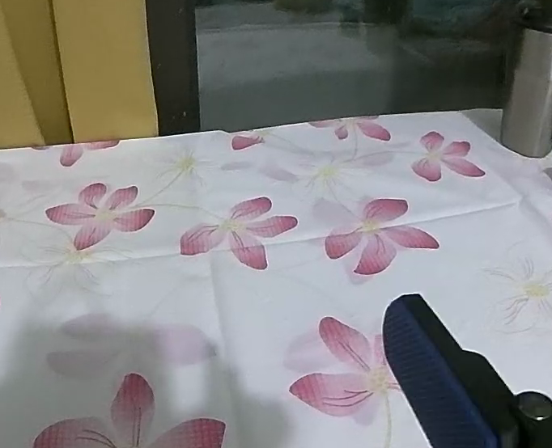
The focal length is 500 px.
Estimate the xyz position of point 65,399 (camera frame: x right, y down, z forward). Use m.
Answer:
(-0.117, 0.106, 0.260)

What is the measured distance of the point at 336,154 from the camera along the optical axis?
517 millimetres

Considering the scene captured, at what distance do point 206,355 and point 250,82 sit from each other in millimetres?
492

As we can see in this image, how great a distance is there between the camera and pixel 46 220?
1.333 ft

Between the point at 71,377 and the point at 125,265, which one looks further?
the point at 125,265

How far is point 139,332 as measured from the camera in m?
0.31

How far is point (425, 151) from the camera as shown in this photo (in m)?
0.52

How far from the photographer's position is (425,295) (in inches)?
13.34

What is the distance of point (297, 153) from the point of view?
522mm

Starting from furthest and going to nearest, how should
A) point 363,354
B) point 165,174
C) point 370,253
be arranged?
point 165,174
point 370,253
point 363,354

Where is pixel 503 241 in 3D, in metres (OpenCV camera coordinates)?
(0.192, 0.019, 0.390)

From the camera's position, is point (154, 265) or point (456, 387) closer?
point (456, 387)

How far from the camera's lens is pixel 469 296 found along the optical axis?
0.34m

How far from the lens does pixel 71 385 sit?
0.27 metres

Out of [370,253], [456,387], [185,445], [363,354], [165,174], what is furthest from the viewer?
[165,174]

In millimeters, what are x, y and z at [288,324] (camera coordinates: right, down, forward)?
(9, 65, 319)

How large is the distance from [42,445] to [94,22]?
15.25 inches

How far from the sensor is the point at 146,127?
1.787ft

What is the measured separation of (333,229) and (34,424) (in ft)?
0.87

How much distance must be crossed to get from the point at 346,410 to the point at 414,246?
164 mm

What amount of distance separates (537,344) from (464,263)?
9.1 cm

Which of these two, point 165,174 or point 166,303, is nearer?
point 166,303

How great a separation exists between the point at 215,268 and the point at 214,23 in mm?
390
